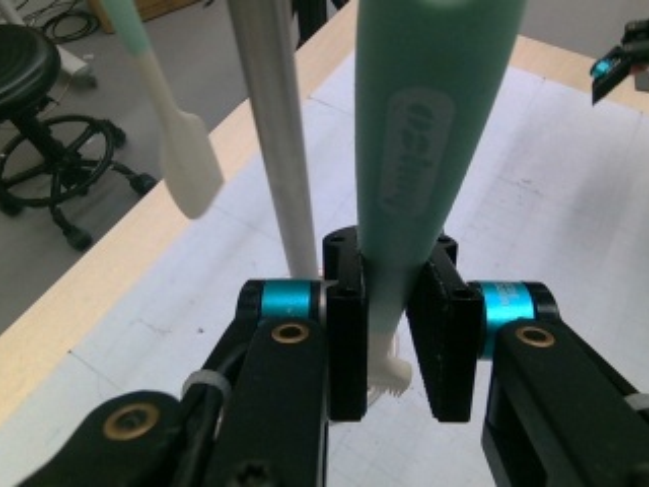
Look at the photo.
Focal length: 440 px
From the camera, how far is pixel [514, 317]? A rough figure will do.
8cm

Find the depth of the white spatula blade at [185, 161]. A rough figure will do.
22cm

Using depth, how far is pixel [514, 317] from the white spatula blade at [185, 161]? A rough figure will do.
18cm

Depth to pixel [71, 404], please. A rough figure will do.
39cm

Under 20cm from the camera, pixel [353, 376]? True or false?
true

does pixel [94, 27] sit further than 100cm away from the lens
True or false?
true

